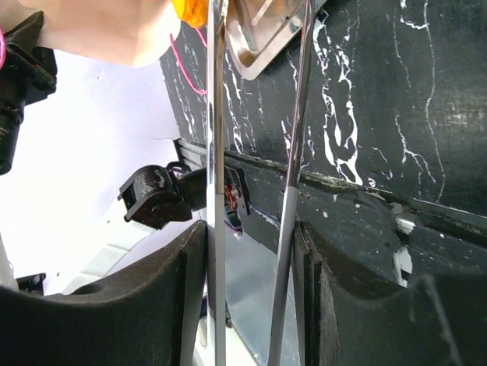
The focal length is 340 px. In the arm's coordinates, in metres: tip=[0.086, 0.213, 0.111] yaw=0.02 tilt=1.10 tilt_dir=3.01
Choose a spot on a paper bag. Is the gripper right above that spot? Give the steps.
Paper bag: at (112, 30)
Where the gripper would land: (416, 163)
Offset right in the image ≈ -0.398 m
Offset up in the image ≈ -0.027 m (measured in the arm's xy plane; from this camera angle, the point appears above the landing spot)
Image right, in the arm's axes = (cos(yaw), sin(yaw)) = (cos(0.02), sin(0.02)) = (1.000, 0.020)
Image up, in the arm's axes = (-sin(yaw), cos(yaw)) = (-0.020, 1.000)
Move = offset right × image right + offset up × image up = -0.398 × (1.000, 0.020) + (-0.027) × (-0.020, 1.000) = (-0.397, -0.035) m
Target = tip + move = (0.086, 0.213) + (-0.397, -0.035) = (-0.311, 0.178) m
Length of the move = √((-0.397)² + (-0.035)²) = 0.399 m
Lined up (within 0.02 m)? 0.399 ≥ 0.02, so no
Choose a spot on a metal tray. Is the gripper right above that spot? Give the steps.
Metal tray: at (263, 19)
Where the gripper would land: (416, 163)
Offset right in the image ≈ -0.174 m
Offset up in the image ≈ 0.029 m
Image right, in the arm's axes = (cos(yaw), sin(yaw)) = (cos(0.02), sin(0.02)) = (1.000, 0.020)
Image up, in the arm's axes = (-sin(yaw), cos(yaw)) = (-0.020, 1.000)
Move = offset right × image right + offset up × image up = -0.174 × (1.000, 0.020) + 0.029 × (-0.020, 1.000) = (-0.175, 0.026) m
Target = tip + move = (0.086, 0.213) + (-0.175, 0.026) = (-0.089, 0.239) m
Length of the move = √((-0.175)² + 0.026²) = 0.177 m
Lined up (within 0.02 m)? 0.177 ≥ 0.02, so no
